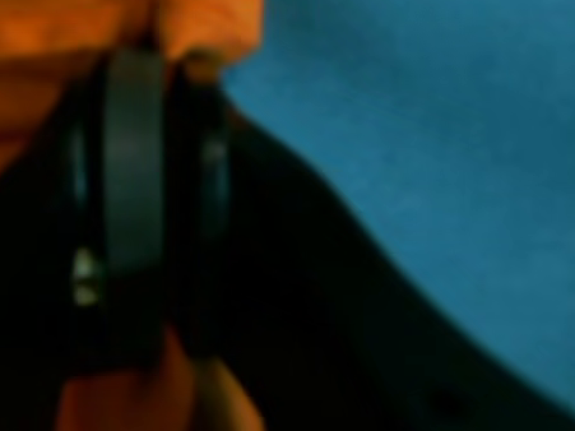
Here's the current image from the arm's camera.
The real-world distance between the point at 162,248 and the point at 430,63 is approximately 5.2 cm.
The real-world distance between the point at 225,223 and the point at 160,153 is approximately 1.3 cm.
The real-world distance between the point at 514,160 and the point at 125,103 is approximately 6.2 cm.
